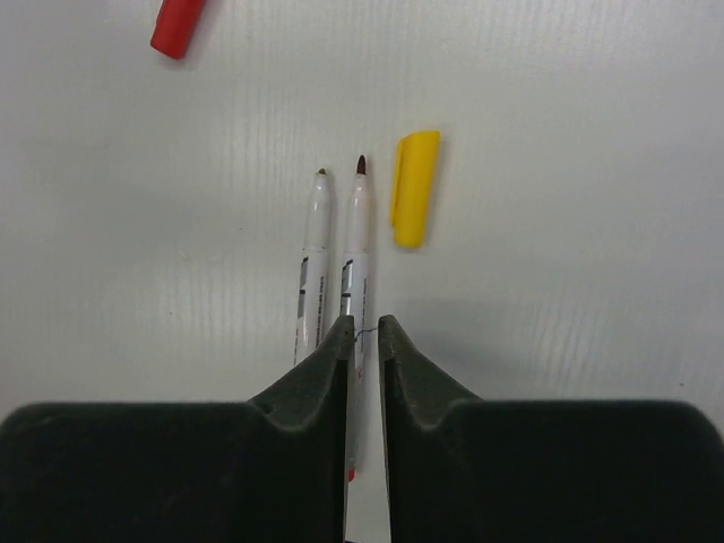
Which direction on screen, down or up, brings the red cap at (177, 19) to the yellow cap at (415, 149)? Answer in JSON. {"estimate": "down"}
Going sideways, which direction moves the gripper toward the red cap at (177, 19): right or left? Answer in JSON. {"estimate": "left"}
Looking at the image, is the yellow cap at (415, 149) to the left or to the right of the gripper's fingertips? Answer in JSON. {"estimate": "right"}
